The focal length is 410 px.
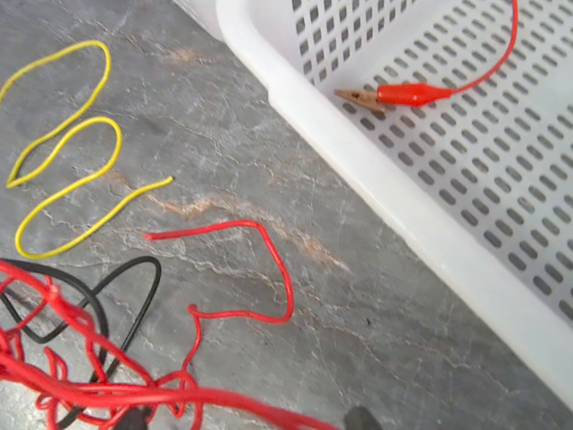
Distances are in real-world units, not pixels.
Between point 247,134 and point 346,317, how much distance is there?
0.125 metres

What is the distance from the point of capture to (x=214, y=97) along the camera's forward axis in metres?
0.281

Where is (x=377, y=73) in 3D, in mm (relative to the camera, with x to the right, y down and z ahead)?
(59, -89, 277)

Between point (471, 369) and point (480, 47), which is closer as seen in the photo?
point (471, 369)

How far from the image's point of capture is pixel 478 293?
0.135m

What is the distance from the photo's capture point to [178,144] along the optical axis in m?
0.270

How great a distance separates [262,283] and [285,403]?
6.1 centimetres

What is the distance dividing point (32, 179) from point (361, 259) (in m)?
0.224

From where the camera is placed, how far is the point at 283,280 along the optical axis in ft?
0.795

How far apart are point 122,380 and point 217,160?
0.137 m

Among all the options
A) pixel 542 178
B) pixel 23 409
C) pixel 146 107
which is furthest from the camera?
pixel 146 107

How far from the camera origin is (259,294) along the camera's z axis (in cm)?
24.0

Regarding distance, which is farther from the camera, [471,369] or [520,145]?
[520,145]

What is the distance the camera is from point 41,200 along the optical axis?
259 millimetres

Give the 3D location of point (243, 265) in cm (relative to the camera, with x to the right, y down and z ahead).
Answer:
(-2.7, 2.8, 24.5)

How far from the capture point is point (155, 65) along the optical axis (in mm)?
290

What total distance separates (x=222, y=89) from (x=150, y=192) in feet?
0.281

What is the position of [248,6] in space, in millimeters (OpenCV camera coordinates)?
(-17, -86, 174)

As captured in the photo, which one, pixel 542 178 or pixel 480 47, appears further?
pixel 480 47

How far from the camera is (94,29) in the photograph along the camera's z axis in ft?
0.990

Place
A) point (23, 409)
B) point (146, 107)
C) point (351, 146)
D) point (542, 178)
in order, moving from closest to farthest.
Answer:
point (351, 146), point (23, 409), point (542, 178), point (146, 107)

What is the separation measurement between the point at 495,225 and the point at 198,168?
18.0 centimetres

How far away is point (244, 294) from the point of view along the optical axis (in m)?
0.240
